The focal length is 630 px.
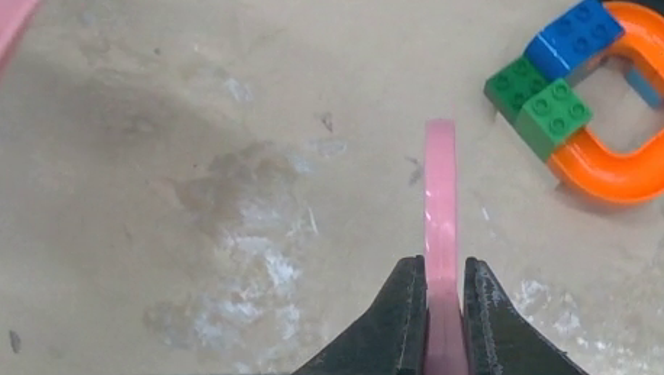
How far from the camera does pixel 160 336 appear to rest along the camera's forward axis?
418 mm

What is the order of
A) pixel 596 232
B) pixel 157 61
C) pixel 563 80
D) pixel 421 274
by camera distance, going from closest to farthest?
pixel 421 274, pixel 563 80, pixel 596 232, pixel 157 61

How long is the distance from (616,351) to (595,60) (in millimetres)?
192

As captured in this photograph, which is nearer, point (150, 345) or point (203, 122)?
point (150, 345)

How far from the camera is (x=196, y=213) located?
437 mm

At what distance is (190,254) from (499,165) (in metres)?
0.21

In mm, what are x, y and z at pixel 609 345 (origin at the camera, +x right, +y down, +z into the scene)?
(177, 102, 377)

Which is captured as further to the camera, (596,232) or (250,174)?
(250,174)

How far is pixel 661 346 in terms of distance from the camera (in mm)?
372

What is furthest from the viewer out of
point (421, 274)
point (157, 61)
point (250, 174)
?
point (157, 61)

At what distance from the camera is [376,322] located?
103mm

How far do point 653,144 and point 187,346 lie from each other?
0.32 meters

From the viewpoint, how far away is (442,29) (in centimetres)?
45.2

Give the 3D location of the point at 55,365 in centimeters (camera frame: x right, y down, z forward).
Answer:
(-16.7, 11.0, 42.2)

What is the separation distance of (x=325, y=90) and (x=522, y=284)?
190mm

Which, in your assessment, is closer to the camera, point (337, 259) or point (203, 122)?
point (337, 259)

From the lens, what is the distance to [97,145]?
0.46 m

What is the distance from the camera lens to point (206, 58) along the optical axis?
468 mm

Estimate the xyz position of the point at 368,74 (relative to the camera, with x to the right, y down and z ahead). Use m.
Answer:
(0.027, -0.080, 0.449)

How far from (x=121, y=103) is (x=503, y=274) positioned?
28.6 centimetres

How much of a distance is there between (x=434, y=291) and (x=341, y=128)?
32.7 centimetres

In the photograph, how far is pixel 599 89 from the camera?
0.42 meters

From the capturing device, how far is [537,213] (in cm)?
40.6
